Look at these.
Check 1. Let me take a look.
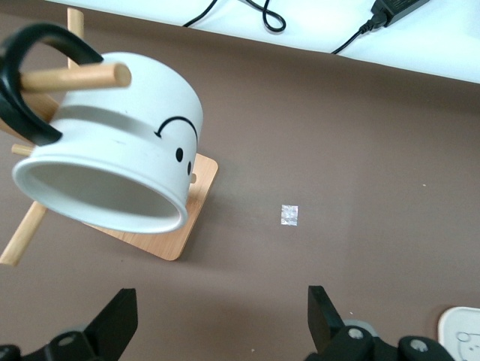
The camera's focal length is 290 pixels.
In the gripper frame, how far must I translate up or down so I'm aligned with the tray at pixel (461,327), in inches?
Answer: down: 6.3 in
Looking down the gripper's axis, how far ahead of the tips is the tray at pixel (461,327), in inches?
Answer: 9.0 in
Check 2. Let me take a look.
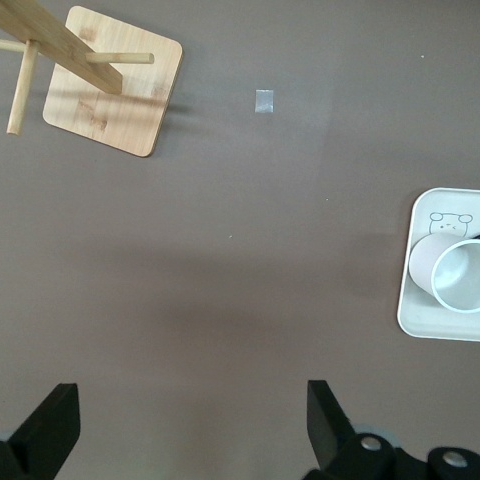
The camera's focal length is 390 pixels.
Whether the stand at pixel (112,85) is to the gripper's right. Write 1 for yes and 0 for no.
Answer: 0
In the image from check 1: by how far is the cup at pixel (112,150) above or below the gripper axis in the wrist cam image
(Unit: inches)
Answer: up: 3.1 in
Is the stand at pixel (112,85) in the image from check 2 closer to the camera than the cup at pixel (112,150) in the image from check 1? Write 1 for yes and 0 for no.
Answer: 0
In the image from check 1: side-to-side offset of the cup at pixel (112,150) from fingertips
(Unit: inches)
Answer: left: 2.1 in
